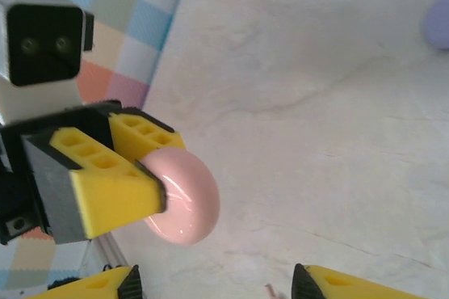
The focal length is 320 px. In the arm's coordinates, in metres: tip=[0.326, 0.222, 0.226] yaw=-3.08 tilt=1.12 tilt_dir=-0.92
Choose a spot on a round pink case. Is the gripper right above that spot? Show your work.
Round pink case: pixel (186, 195)
Spot straight below the gripper: (447, 286)
Offset right in the image ≈ -0.035 m
Offset up in the image ≈ 0.036 m
Image right, in the arm's axes = (cos(yaw), sin(yaw)) = (cos(-3.08), sin(-3.08)) = (-0.998, -0.062)
Image up, in the arm's axes = (-sin(yaw), cos(yaw)) = (0.062, -0.998)
Move = offset right × image right + offset up × image up = -0.035 × (-0.998, -0.062) + 0.036 × (0.062, -0.998) = (0.037, -0.034) m
New position = tip + move = (0.326, 0.222) + (0.037, -0.034) = (0.363, 0.188) m
Distance to move = √(0.037² + (-0.034)²) = 0.050 m
Lined up (within 0.02 m)? 0.050 ≥ 0.02, so no
